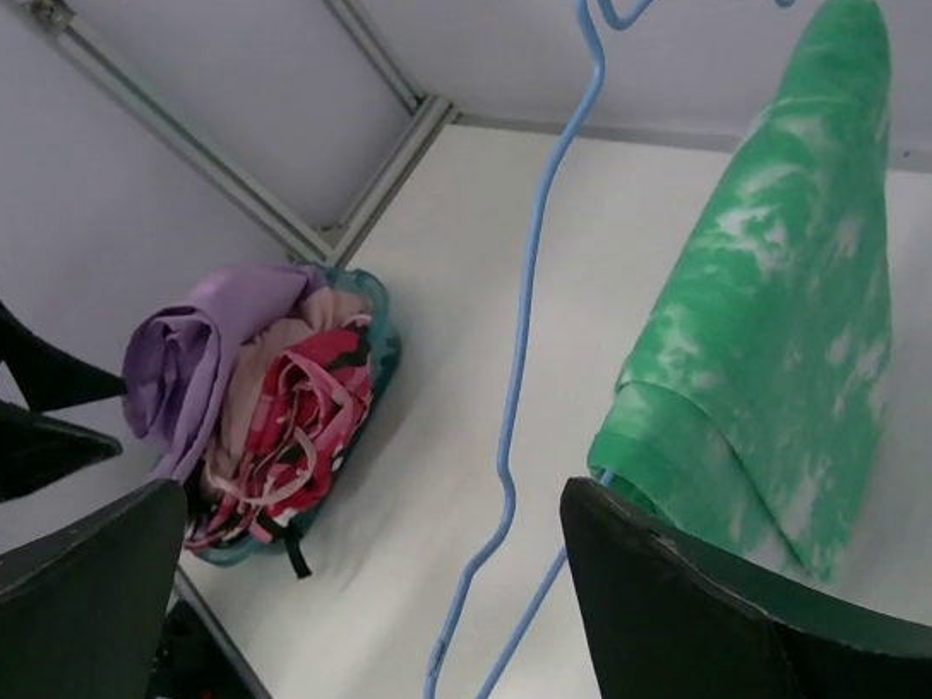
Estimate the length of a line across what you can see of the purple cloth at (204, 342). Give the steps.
Actual span ≈ 20.4 cm
Endpoints: (138, 435), (260, 265)
Span in pixels = √((260 − 138)² + (435 − 265)²) = 209 px
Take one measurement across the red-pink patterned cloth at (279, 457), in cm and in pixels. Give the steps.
Actual span ≈ 27.3 cm
Endpoints: (226, 542), (369, 318)
Span in pixels = √((369 − 226)² + (542 − 318)²) = 266 px
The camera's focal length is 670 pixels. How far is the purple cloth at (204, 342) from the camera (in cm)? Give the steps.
Distance from the camera = focal length × actual span ÷ span in pixels = 670 × 20.4 ÷ 209 = 65.4 cm
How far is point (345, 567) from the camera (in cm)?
69.2
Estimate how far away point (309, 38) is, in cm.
85.3
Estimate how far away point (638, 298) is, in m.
0.632
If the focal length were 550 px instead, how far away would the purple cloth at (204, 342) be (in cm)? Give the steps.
Distance from the camera = focal length × actual span ÷ span in pixels = 550 × 20.4 ÷ 209 = 53.7 cm
